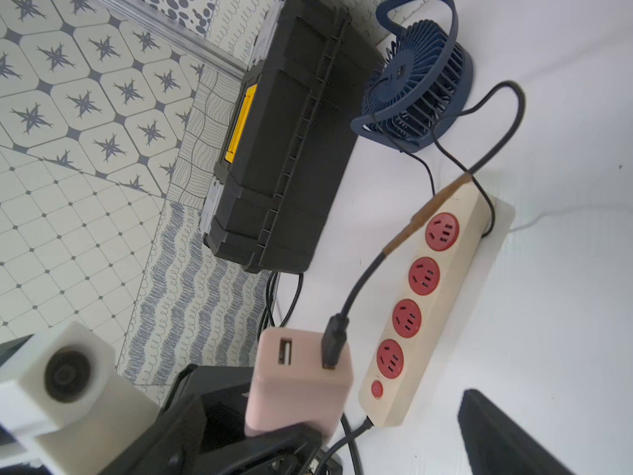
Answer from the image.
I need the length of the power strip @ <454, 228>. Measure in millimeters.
250
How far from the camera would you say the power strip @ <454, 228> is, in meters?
0.272
